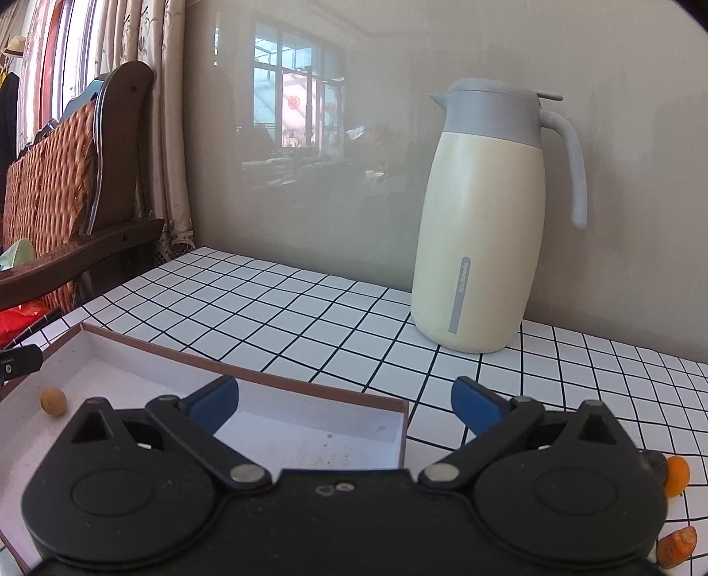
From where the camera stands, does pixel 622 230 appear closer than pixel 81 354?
No

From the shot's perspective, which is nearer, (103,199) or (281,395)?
(281,395)

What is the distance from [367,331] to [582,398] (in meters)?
0.250

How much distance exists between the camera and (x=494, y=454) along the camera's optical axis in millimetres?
61

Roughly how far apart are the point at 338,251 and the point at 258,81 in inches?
12.91

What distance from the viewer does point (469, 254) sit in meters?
0.286

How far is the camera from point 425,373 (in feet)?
1.002

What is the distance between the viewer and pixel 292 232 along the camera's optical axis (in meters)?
0.544

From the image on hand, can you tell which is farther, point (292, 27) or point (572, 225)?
point (292, 27)

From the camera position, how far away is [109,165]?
18.19 inches

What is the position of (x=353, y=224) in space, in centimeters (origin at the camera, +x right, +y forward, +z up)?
(1.4, 49.0, 11.4)

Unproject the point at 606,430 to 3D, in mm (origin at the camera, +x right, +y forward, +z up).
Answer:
(70, 62, -34)

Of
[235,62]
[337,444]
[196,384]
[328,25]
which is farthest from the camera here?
[235,62]

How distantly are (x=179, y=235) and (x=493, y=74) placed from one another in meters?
0.634

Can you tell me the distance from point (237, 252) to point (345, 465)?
1.663 feet

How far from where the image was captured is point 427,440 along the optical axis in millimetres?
234

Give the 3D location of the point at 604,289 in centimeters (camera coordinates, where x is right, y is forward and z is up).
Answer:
(35.7, 34.9, 1.4)

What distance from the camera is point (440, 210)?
0.297 m

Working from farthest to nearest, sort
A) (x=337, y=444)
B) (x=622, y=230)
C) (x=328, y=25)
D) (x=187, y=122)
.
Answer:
(x=187, y=122), (x=328, y=25), (x=622, y=230), (x=337, y=444)

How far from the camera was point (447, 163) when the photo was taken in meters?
0.280

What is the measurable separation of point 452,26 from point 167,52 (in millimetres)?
519

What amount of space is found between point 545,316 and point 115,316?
596 mm

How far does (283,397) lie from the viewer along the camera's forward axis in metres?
0.228
